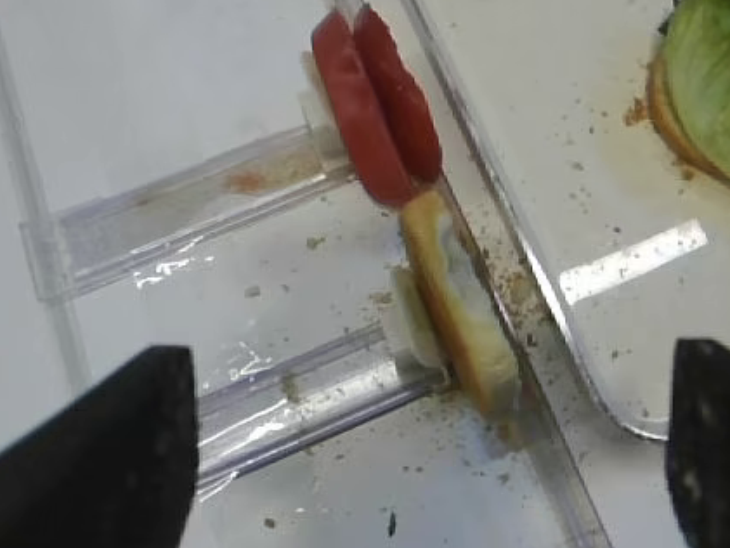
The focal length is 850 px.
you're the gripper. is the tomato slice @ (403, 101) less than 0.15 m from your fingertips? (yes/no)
No.
